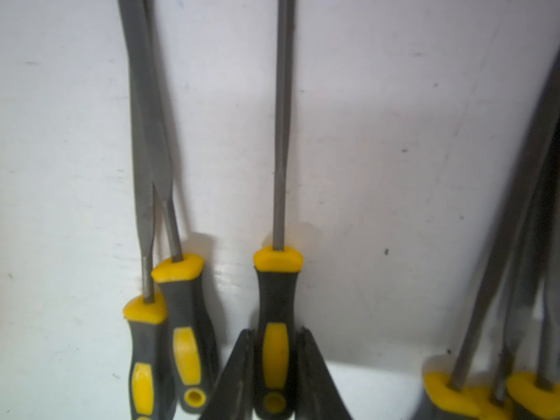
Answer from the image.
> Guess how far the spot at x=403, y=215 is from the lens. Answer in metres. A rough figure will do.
Approximately 0.08 m.
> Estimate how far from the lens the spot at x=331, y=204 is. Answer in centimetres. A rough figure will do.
The depth is 8 cm.
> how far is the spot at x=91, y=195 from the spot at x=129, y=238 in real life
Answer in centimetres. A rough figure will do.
Looks like 2 cm.
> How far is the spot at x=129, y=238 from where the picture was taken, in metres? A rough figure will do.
0.09 m, roughly.
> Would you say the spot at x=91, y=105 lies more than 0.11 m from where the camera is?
no
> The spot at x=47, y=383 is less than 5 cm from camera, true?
no
